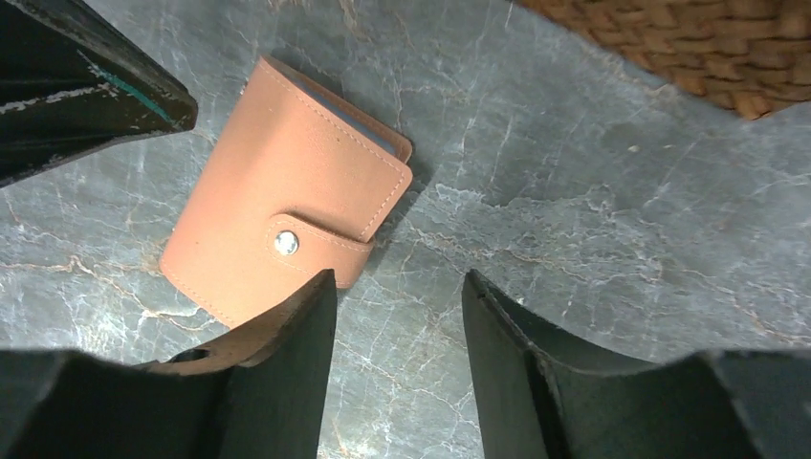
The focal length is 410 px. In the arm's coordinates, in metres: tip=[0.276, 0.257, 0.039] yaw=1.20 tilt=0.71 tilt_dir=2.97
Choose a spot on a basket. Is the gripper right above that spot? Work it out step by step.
Basket: pixel (728, 47)
Going straight down, the gripper lands at: (412, 255)
Gap right in the picture ≈ 0.091 m
Gap up in the picture ≈ 0.072 m
Picture right, in the arm's axes = (cos(yaw), sin(yaw)) = (cos(1.20), sin(1.20)) = (0.362, 0.932)
Picture up, in the arm's axes = (-sin(yaw), cos(yaw)) = (-0.932, 0.362)
Move = gap right × picture right + gap up × picture up = 0.091 × (0.362, 0.932) + 0.072 × (-0.932, 0.362) = (-0.034, 0.111) m
Target = tip + move = (0.276, 0.257) + (-0.034, 0.111) = (0.242, 0.368) m
Length of the move = √((-0.034)² + 0.111²) = 0.116 m
Lined up (within 0.02 m)? 0.116 ≥ 0.02, so no
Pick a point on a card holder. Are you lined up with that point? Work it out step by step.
Card holder: pixel (305, 181)
Going straight down, the gripper lands at: (412, 255)
Gap right in the picture ≈ -0.037 m
Gap up in the picture ≈ 0.034 m
Picture right, in the arm's axes = (cos(yaw), sin(yaw)) = (cos(1.20), sin(1.20)) = (0.362, 0.932)
Picture up, in the arm's axes = (-sin(yaw), cos(yaw)) = (-0.932, 0.362)
Move = gap right × picture right + gap up × picture up = -0.037 × (0.362, 0.932) + 0.034 × (-0.932, 0.362) = (-0.045, -0.022) m
Target = tip + move = (0.276, 0.257) + (-0.045, -0.022) = (0.231, 0.235) m
Length of the move = √((-0.045)² + (-0.022)²) = 0.050 m
Lined up (within 0.02 m)? 0.050 ≥ 0.02, so no
